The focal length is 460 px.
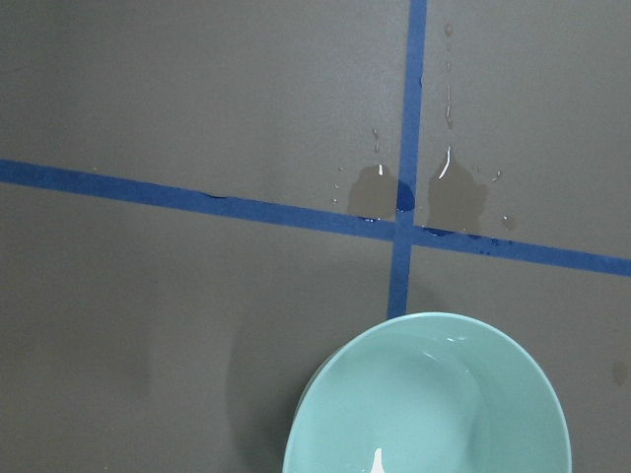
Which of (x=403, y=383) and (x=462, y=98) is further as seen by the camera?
(x=462, y=98)

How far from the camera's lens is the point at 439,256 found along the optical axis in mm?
235

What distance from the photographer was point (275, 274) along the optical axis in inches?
8.51

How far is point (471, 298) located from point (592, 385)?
0.276 ft

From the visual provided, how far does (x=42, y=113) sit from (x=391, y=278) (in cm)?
17.8

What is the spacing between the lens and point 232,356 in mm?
208

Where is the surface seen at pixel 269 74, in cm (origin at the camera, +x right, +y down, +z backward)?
(-2.3, -8.1, -22.7)

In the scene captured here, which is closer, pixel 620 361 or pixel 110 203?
pixel 110 203

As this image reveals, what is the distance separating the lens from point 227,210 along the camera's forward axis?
0.215 m

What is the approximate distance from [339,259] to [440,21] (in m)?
0.145

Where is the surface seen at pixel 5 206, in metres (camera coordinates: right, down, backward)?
(-0.133, -0.014, -0.195)

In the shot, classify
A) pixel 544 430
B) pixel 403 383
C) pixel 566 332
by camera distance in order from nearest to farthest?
1. pixel 544 430
2. pixel 403 383
3. pixel 566 332

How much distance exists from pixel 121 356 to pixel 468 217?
7.13 inches

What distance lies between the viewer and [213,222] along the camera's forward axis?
21.3 cm

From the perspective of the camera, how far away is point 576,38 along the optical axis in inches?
10.64

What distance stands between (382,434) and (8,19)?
255mm

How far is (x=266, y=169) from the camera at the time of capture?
0.725ft

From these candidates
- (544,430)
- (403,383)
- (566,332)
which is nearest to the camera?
(544,430)

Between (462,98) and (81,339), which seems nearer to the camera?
(81,339)

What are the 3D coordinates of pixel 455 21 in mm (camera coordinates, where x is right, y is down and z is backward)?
(77, -121, -253)

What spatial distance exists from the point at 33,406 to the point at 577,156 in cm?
30.0

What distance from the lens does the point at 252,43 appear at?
22.7 centimetres

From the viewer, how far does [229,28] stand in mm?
225
